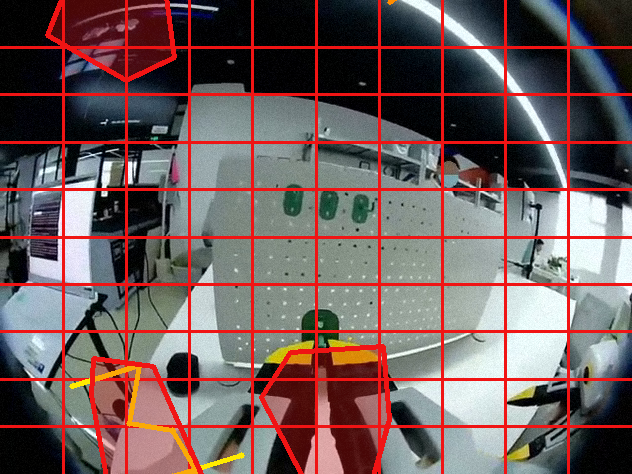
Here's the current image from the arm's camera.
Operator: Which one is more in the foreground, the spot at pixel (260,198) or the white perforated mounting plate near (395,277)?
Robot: The closer one is the spot at pixel (260,198).
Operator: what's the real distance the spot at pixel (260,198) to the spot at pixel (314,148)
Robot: Just about 202.7 centimeters.
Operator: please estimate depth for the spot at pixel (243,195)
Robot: It's roughly 27.8 centimeters from the lens.
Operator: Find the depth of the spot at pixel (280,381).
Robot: Roughly 6.9 centimeters.
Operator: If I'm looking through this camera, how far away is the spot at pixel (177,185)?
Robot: The depth is 206.6 centimeters.
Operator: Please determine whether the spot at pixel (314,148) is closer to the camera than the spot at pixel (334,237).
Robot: no
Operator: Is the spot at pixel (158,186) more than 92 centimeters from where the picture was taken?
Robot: yes
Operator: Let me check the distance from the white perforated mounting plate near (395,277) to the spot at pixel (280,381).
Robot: I'd say 33.0 centimeters.
